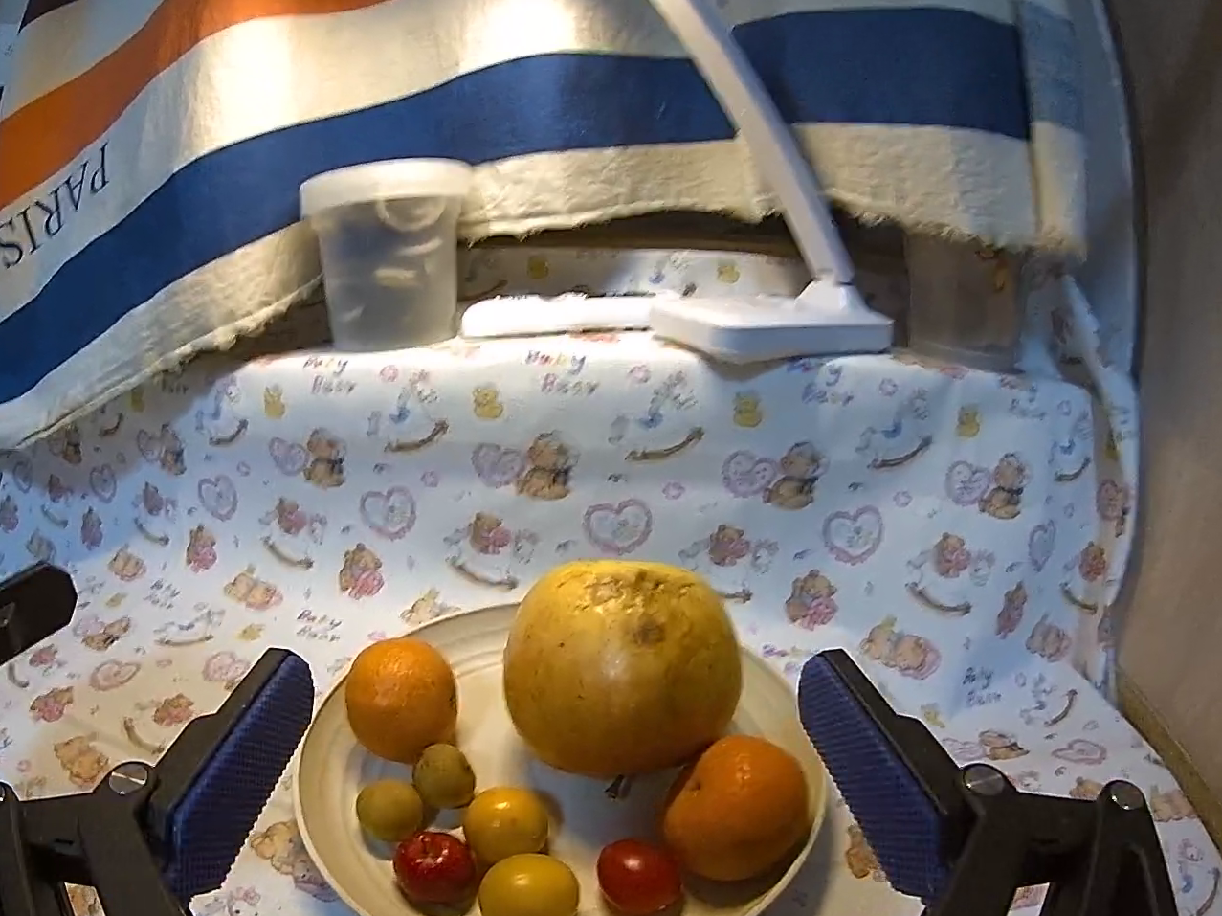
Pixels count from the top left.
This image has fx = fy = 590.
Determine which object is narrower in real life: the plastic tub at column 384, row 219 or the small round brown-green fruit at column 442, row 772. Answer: The small round brown-green fruit.
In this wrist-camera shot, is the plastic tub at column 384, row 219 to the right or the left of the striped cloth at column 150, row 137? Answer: Right.
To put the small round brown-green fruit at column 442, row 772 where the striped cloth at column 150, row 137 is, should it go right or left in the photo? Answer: Left.
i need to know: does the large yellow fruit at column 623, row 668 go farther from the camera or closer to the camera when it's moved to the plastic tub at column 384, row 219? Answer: Farther.
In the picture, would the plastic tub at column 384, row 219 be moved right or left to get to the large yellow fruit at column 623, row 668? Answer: Right.
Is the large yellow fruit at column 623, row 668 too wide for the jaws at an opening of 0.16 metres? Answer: No.
